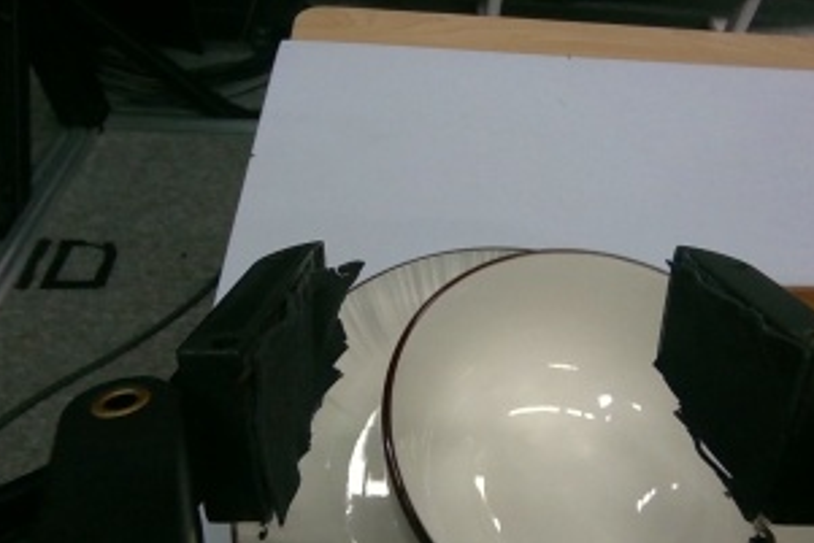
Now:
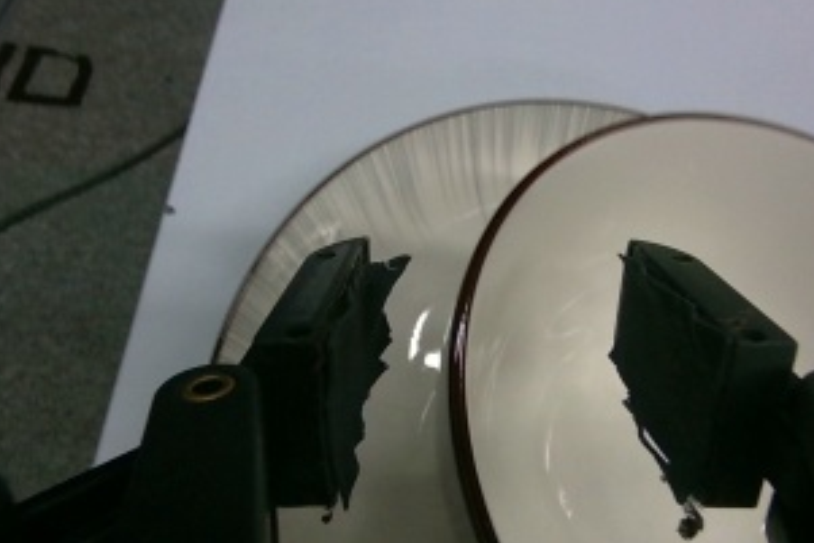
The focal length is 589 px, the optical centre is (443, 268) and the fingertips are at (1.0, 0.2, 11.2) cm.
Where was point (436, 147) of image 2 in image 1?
[391, 290]
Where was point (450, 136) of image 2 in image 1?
[400, 281]
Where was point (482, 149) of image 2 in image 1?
[425, 288]
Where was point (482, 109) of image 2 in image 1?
[421, 260]
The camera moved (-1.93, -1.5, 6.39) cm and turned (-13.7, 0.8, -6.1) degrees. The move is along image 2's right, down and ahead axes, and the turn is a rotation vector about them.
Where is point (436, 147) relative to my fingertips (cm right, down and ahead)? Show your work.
Same point in image 1: (391, 290)
Lens distortion: small
Corrected for the turn = (391, 290) rotated by (13.7, -0.8, 6.1) degrees = (387, 141)
Disparity in x = 387 − 436 = -49 px
Pixels from centre = 387 − 443 = -56 px
Depth = (focal length × move right − pixels from centre × move ahead) / disparity = (589 × (-1.93) − (-56) × 6.39) / (-49) = (-1136.77 − (-357.84)) / (-49) = -778.93 / (-49) = 15.9 cm
Right of the camera = (x − centre x) × depth / focal length = (436 − 443) × 15.9 / 589 = -0.2 cm
Down from the camera = (y − centre y) × depth / focal length = (147 − 268) × 15.9 / 589 = -3.3 cm
Offset = (right, down, depth) − fingertips = (-0.2, -3.3, 15.9) − (1.0, 0.2, 11.2) = (-1.2, -3.5, 4.7) cm
Between the fingers? no
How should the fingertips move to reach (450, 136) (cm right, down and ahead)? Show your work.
Same point in image 1: (400, 281)
Lens distortion: small
Corrected for the turn = (400, 281) rotated by (13.7, -0.8, 6.1) degrees = (397, 133)
Disparity in x = 397 − 450 = -53 px
Pixels from centre = 397 − 443 = -46 px
Depth = (focal length × move right − pixels from centre × move ahead) / disparity = (589 × (-1.93) − (-46) × 6.39) / (-53) = (-1136.77 − (-293.94)) / (-53) = -842.83 / (-53) = 15.9 cm
Right of the camera = (x − centre x) × depth / focal length = (450 − 443) × 15.9 / 589 = 0.2 cm
Down from the camera = (y − centre y) × depth / focal length = (136 − 268) × 15.9 / 589 = -3.6 cm
Offset = (right, down, depth) − fingertips = (0.2, -3.6, 15.9) − (1.0, 0.2, 11.2) = (-0.8, -3.8, 4.7) cm
Between the fingers? no
